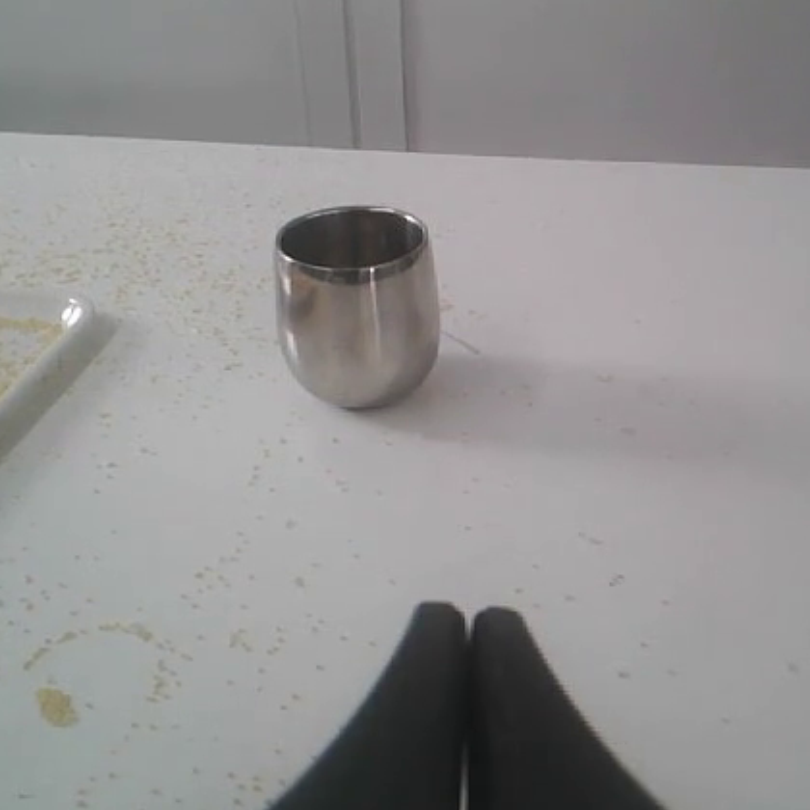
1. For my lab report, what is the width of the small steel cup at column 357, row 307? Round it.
3 in
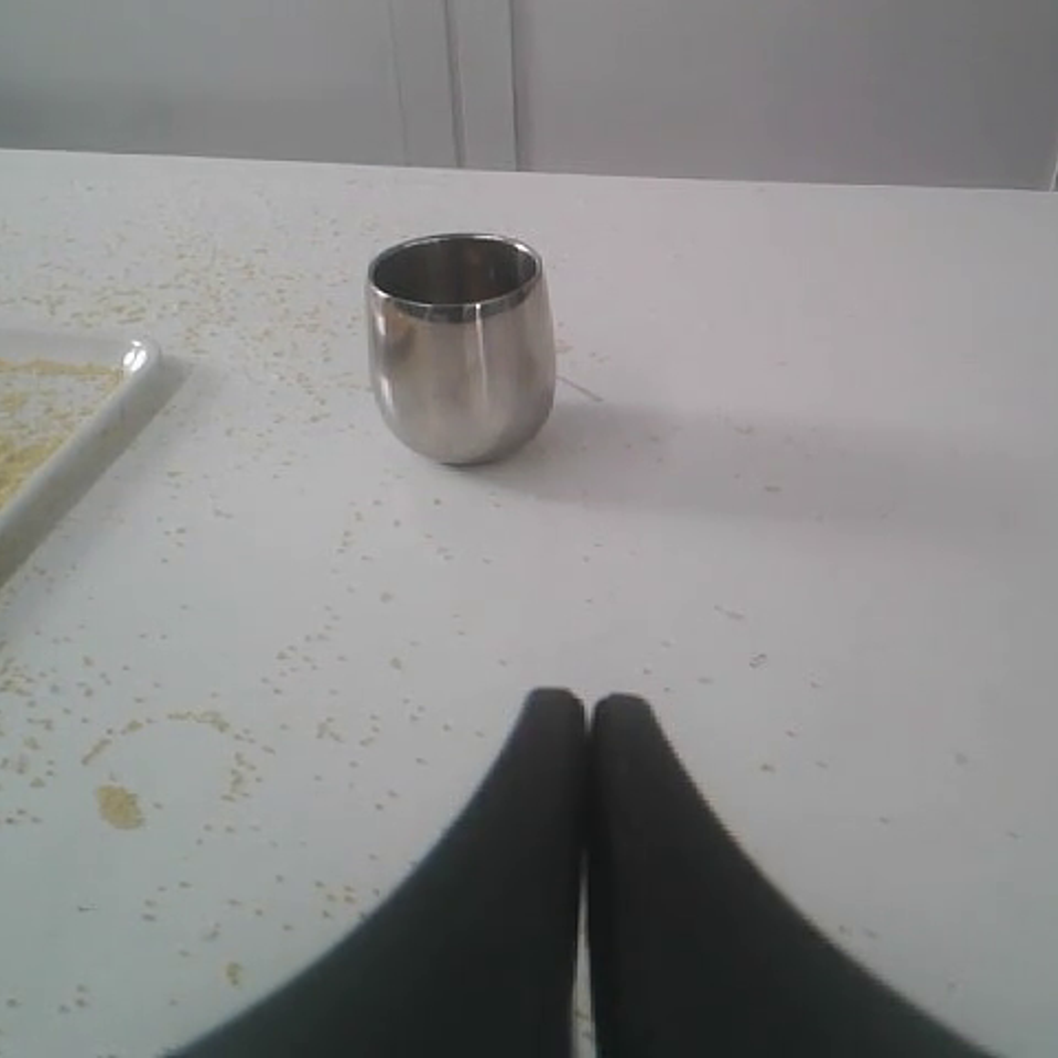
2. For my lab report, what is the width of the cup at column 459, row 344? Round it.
3 in
